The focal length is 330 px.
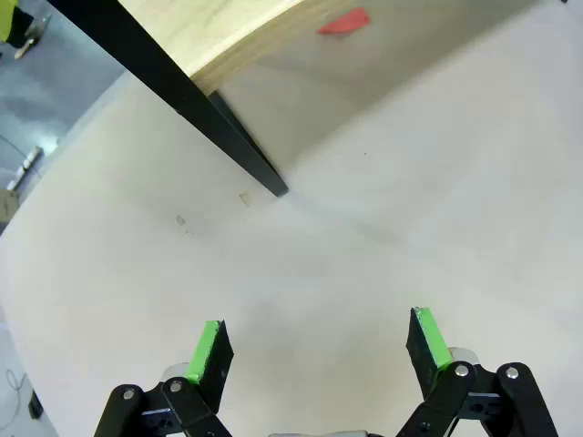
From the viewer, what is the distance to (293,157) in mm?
255

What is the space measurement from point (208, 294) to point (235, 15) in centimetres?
20.8

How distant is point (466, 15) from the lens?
0.798ft

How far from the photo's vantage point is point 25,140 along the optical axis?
155.6 centimetres

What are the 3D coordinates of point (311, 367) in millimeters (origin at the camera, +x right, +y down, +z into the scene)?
(11, 107, 232)

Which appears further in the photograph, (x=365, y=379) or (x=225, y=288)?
(x=225, y=288)

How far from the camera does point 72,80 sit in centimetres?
151.7

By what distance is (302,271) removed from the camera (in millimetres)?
242

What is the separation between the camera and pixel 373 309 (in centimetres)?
23.0

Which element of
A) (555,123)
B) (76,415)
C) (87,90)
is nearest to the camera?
(555,123)

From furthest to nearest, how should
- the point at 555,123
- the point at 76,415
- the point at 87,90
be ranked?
the point at 87,90, the point at 76,415, the point at 555,123

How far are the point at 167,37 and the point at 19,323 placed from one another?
40.7cm

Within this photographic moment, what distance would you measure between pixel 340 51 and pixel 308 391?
280mm

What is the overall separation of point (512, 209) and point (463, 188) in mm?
45

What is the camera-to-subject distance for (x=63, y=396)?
0.272 metres

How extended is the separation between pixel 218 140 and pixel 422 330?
0.112 m

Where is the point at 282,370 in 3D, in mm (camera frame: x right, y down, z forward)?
(-10, 111, 236)

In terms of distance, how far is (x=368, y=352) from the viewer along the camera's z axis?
22.6 cm

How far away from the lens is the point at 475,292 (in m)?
0.217

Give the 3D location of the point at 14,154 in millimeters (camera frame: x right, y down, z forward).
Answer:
(-1846, -459, 1557)

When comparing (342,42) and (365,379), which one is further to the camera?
(342,42)

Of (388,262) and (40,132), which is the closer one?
(388,262)

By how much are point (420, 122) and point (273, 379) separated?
23.0cm
